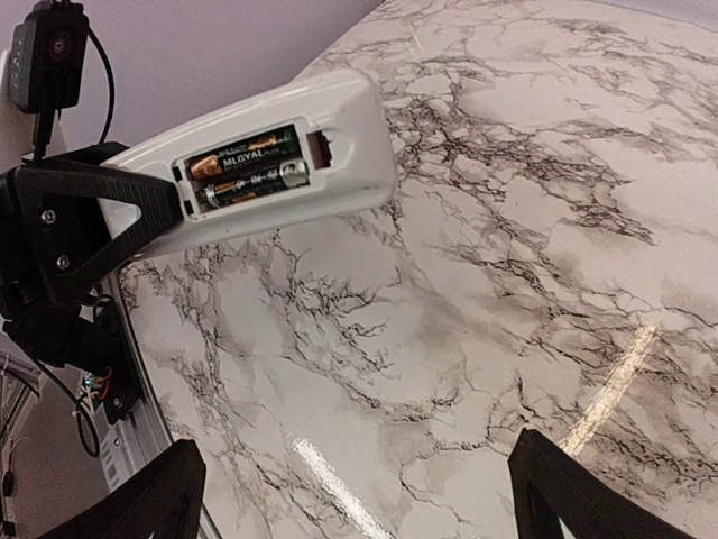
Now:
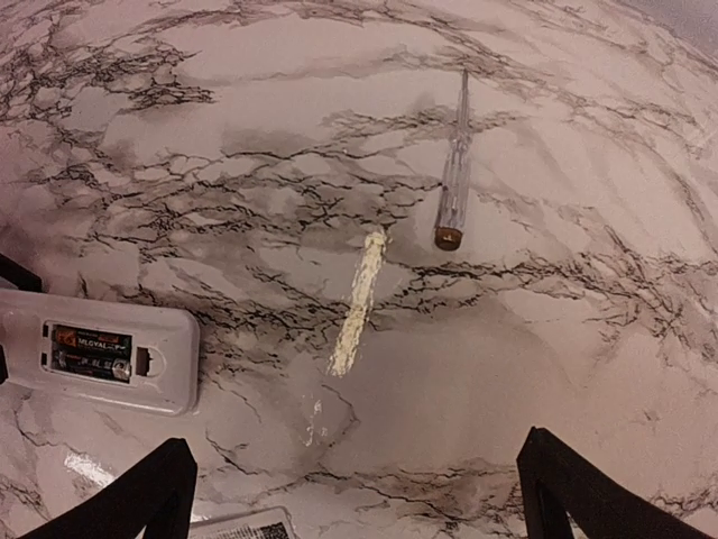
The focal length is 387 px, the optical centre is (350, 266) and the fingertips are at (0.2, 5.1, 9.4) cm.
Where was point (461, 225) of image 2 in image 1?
out of view
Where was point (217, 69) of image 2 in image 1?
[652, 206]
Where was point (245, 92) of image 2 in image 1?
[679, 243]
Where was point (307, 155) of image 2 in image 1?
out of view
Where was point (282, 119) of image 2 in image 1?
[709, 284]
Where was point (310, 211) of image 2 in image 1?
out of view
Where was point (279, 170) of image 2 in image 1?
[704, 335]
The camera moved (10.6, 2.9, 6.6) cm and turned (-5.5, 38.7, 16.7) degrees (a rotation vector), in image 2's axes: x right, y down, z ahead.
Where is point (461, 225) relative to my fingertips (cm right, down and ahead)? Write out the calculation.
Match in image 1: out of view, so can't triangulate
Estimated depth ≈ 18.6 cm
Right of the camera ≈ 5.5 cm
Down from the camera ≈ -2.1 cm
From the fingertips = (right, down, depth) - fingertips = (5.5, -2.1, 18.6) - (0.2, 5.1, 9.4) = (5.3, -7.2, 9.2) cm
Between the fingers? no
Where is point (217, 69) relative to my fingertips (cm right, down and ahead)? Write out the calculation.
Match in image 1: (652, 206)
Lens distortion: too large to triangulate
Estimated depth ≈ 22.9 cm
Right of the camera ≈ -9.1 cm
Down from the camera ≈ -13.4 cm
From the fingertips = (right, down, depth) - fingertips = (-9.1, -13.4, 22.9) - (0.2, 5.1, 9.4) = (-9.3, -18.5, 13.5) cm
Between the fingers? no
